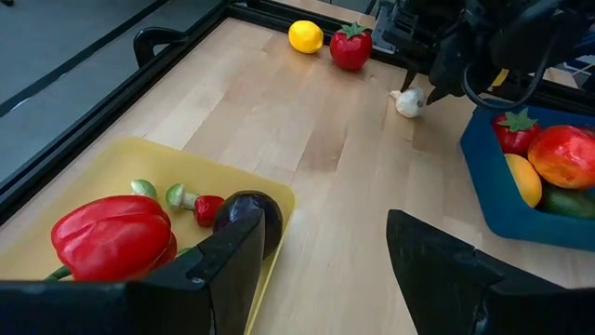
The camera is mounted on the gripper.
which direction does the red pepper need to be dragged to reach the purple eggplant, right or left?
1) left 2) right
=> 2) right
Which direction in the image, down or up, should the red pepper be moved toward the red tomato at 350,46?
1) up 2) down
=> 1) up
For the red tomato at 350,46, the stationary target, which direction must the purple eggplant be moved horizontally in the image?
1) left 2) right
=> 2) right
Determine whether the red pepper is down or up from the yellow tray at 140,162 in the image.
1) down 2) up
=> 1) down
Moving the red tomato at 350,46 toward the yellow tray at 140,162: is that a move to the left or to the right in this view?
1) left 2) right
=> 1) left
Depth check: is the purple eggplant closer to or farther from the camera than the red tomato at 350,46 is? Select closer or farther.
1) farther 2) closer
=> 2) closer
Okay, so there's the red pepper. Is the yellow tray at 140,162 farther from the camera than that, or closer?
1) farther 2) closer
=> 1) farther
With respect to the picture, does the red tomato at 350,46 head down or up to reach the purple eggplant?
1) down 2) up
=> 1) down
